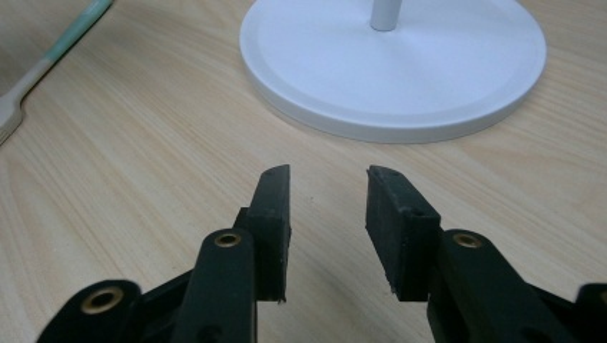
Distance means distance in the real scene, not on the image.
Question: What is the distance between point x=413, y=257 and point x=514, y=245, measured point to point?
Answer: 9.4 cm

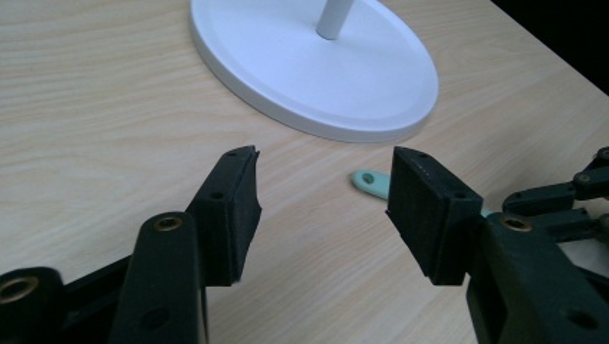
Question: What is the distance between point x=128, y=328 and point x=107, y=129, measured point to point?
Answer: 14.0 cm

